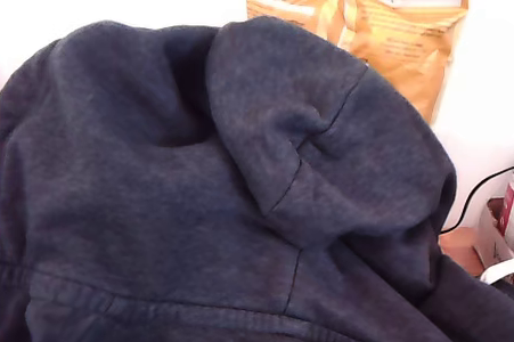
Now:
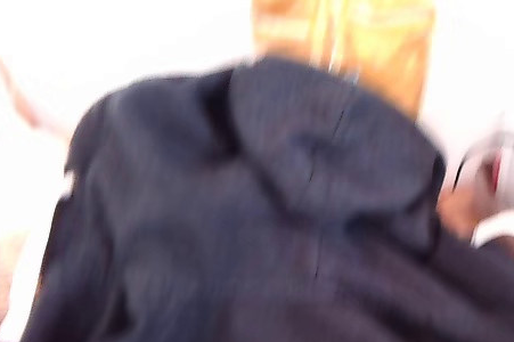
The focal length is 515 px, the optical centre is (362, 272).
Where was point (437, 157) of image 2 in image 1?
[449, 174]
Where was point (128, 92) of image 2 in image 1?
[79, 38]
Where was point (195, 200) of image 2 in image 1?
[141, 184]
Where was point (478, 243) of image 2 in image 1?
[488, 285]
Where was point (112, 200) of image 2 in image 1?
[31, 172]
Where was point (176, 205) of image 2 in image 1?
[113, 188]
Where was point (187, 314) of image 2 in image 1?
[108, 332]
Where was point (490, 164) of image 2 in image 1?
[502, 201]
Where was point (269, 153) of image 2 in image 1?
[246, 140]
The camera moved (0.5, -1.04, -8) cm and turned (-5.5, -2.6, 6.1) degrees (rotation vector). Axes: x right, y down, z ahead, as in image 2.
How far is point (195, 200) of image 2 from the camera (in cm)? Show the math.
Match in image 1: (141, 184)
Lens distortion: small
Without the rotation = (141, 184) rotated by (5.5, 2.6, -6.1) degrees = (154, 157)
Shift in y = 157 − 200 = -43 px
Pixels from centre = 157 − 272 = -115 px
Depth = (focal length × move down − pixels from centre × move ahead) / shift = (515 × (-1.04) − (-115) × (-8)) / (-43) = (-535.6 − 920) / (-43) = -1455.6 / (-43) = 33.9 cm
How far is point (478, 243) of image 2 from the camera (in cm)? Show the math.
Match in image 1: (488, 285)
Lens distortion: small
Without the rotation = (488, 285) rotated by (5.5, 2.6, -6.1) degrees = (512, 220)
Shift in x = 512 − 478 = 34 px
Pixels from centre = 512 − 362 = 150 px
Depth = (focal length × move right − pixels from centre × move ahead) / shift = (515 × 0.5 − 150 × (-8)) / 34 = (257.5 − (-1200)) / 34 = 1457.5 / 34 = 42.9 cm
